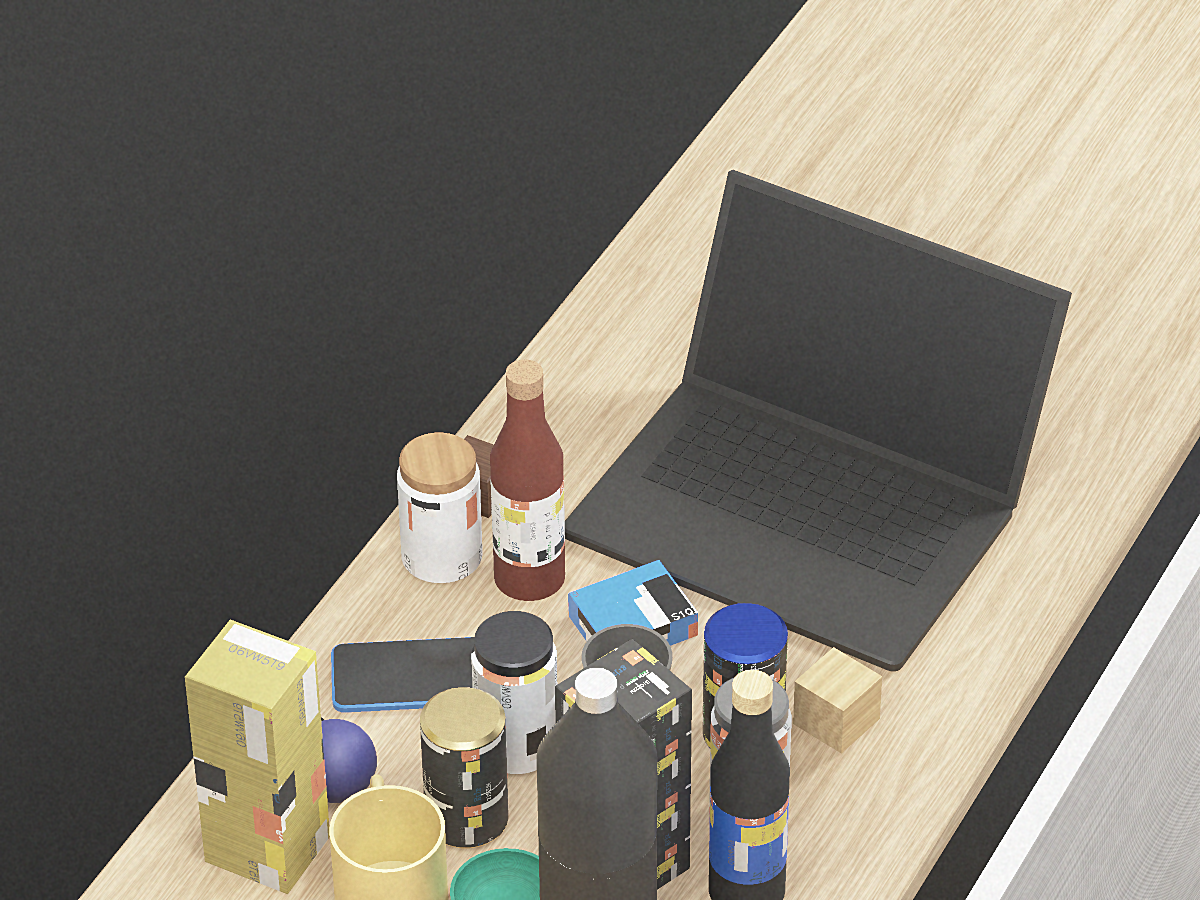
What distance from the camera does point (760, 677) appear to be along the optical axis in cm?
304.9

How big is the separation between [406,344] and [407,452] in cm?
140.5

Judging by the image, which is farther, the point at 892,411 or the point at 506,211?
the point at 506,211

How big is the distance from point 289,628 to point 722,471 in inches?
41.07

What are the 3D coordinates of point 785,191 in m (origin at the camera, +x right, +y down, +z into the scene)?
(0.159, -0.221, 3.517)

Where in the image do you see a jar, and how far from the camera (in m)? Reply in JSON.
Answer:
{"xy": [518, 680], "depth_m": 3.213}

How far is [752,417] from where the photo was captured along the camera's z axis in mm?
3577

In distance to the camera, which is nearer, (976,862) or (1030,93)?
(1030,93)

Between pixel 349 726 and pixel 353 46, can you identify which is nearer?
pixel 349 726

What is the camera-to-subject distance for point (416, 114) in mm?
5101

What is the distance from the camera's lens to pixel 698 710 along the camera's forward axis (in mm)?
3341

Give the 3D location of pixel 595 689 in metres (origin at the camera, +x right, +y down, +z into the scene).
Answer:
(-0.003, 0.171, 2.932)

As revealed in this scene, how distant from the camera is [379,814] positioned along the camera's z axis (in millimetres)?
3182

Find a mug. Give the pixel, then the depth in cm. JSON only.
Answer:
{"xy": [388, 846], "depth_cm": 320.8}

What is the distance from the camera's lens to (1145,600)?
176.32 inches

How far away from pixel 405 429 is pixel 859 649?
1.393 m

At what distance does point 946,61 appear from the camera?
3.960 metres

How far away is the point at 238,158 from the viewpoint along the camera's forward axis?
16.536ft

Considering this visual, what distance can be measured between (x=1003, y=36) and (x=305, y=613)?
1.037 meters
